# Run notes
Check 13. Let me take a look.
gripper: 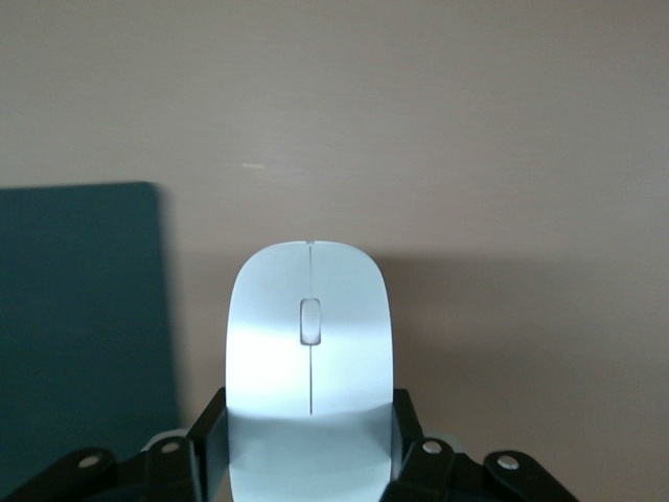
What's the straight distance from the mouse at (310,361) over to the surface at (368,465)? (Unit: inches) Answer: 1.7 inches
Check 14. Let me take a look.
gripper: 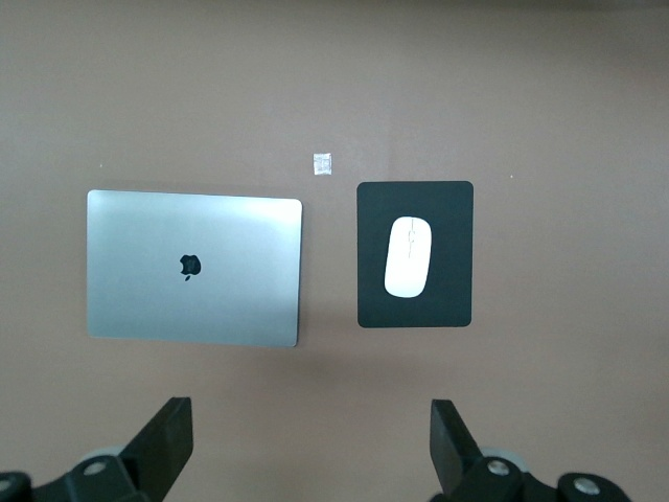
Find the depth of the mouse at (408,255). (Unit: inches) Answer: 22.6 inches
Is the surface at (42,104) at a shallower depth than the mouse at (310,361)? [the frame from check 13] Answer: No
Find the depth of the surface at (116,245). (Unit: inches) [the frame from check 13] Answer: 9.6 inches
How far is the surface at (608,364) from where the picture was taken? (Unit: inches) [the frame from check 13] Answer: 9.8 inches
